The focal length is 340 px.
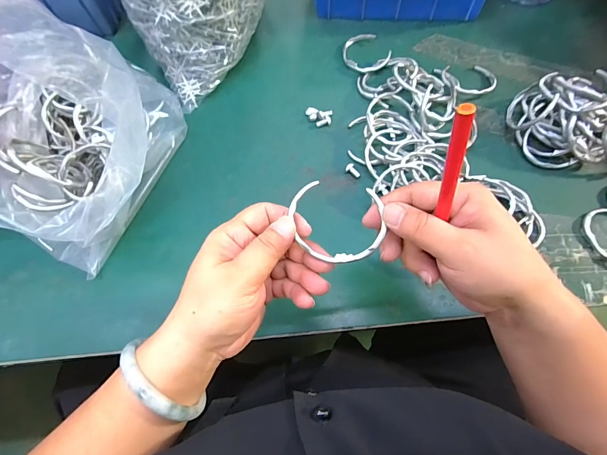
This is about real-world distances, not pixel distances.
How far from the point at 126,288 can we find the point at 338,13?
0.438 m

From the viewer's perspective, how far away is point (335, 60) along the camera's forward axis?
44.6 centimetres

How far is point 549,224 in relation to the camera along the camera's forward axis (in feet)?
1.149

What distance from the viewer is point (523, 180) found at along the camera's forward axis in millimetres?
368

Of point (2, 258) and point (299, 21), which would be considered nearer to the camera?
point (2, 258)

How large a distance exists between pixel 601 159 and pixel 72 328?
0.559 m

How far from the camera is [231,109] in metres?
0.423

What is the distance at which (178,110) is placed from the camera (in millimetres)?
406

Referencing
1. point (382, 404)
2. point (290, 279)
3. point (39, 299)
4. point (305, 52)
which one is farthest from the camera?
point (305, 52)

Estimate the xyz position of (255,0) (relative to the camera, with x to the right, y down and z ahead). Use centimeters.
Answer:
(-5.5, -26.0, 39.0)

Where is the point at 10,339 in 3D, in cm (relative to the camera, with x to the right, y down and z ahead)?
(-27.3, 10.5, 31.8)

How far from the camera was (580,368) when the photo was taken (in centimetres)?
21.3

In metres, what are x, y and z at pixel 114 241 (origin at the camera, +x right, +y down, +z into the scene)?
(-0.197, 0.015, 0.355)

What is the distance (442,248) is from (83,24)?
1.770 feet

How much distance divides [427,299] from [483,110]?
24.6cm

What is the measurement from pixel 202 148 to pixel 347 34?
0.250 meters

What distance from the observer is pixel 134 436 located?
0.694ft

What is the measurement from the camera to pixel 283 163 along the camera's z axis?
39.4 cm

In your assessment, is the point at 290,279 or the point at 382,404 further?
the point at 290,279

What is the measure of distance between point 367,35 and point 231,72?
187mm

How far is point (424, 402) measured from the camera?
0.210m

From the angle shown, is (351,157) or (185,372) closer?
(185,372)

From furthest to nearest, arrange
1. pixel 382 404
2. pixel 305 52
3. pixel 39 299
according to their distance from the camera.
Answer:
1. pixel 305 52
2. pixel 39 299
3. pixel 382 404
